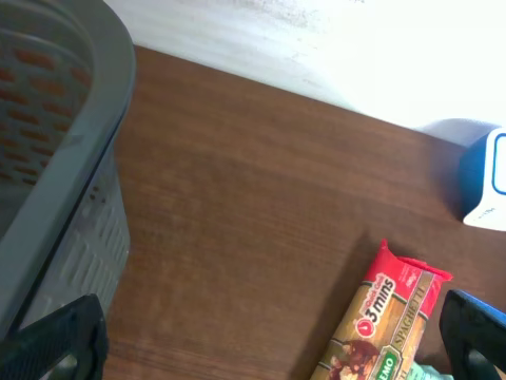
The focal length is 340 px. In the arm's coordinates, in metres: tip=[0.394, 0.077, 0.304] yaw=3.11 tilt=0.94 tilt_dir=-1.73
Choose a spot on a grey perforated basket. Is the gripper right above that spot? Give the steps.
Grey perforated basket: pixel (36, 64)
Going straight down, the gripper lands at: (223, 352)
Error right in the picture: about -0.146 m
Error up in the picture: about 0.163 m
Picture right, in the arm's axes = (cos(yaw), sin(yaw)) = (cos(3.11), sin(3.11)) = (-1.000, 0.032)
Picture up, in the arm's axes = (-sin(yaw), cos(yaw)) = (-0.032, -1.000)
Move = error right * picture right + error up * picture up = -0.146 * (-1.000, 0.032) + 0.163 * (-0.032, -1.000) = (0.141, -0.168) m
Goal = tip + move = (0.394, 0.077) + (0.141, -0.168) = (0.535, -0.091) m
Distance to move = sqrt(0.141^2 + (-0.168)^2) = 0.219 m
Lined up (within 0.02 m)? 0.219 >= 0.02, so no
